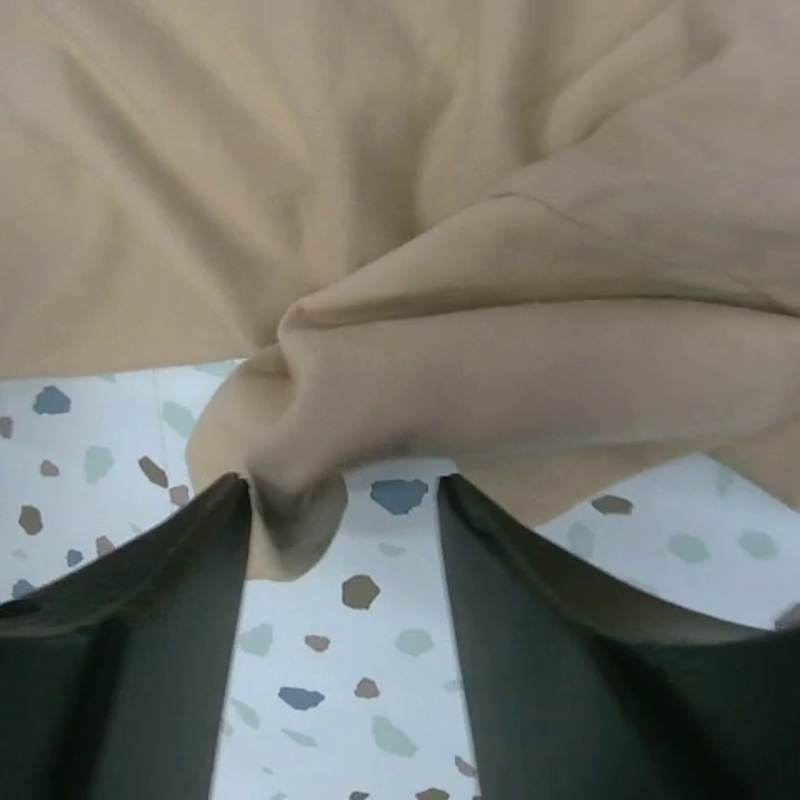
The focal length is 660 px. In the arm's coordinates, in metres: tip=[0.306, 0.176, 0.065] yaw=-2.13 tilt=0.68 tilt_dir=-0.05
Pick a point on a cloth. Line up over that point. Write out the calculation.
Cloth: at (544, 242)
Spot straight below the gripper: (342, 489)
Gap right in the image ≈ 0.039 m
Gap up in the image ≈ 0.055 m
Image right, in the arm's axes = (cos(yaw), sin(yaw)) = (cos(-2.13), sin(-2.13)) = (-0.531, -0.848)
Image up, in the arm's axes = (-sin(yaw), cos(yaw)) = (0.848, -0.531)
Move = gap right · image right + gap up · image up = 0.039 · (-0.531, -0.848) + 0.055 · (0.848, -0.531) = (0.026, -0.062) m
New position = tip + move = (0.306, 0.176) + (0.026, -0.062) = (0.332, 0.114) m
Distance to move = √(0.026² + (-0.062)²) = 0.067 m
Lined up already (within 0.02 m)? 0.067 ≥ 0.02, so no
